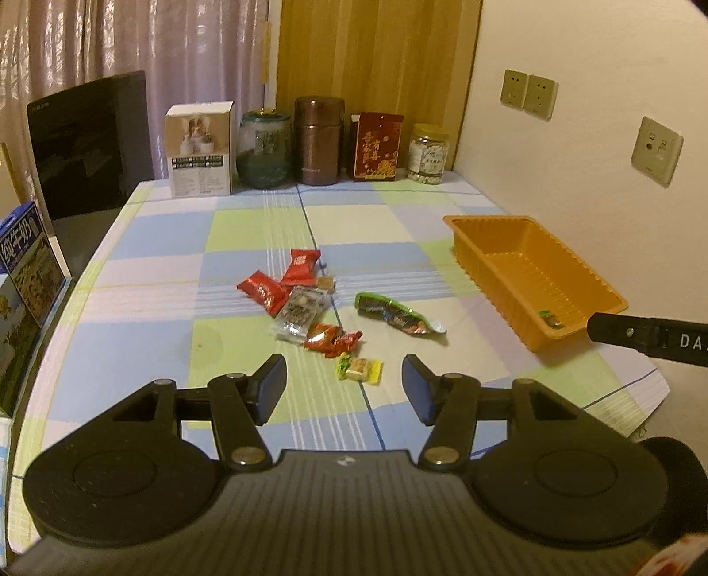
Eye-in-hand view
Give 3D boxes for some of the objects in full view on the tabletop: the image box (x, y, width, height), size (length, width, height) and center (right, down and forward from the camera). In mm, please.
1. red snack packet: [303, 323, 59, 35], [57, 32, 16], [-22, 56, 357] mm
2. clear plastic snack packet: [273, 287, 56, 58], [79, 42, 17], [-61, 30, 382] mm
3. green snack packet: [354, 292, 92, 43], [108, 23, 34], [54, 33, 385] mm
4. red snack packet: [236, 270, 54, 46], [61, 32, 27], [-111, 5, 396] mm

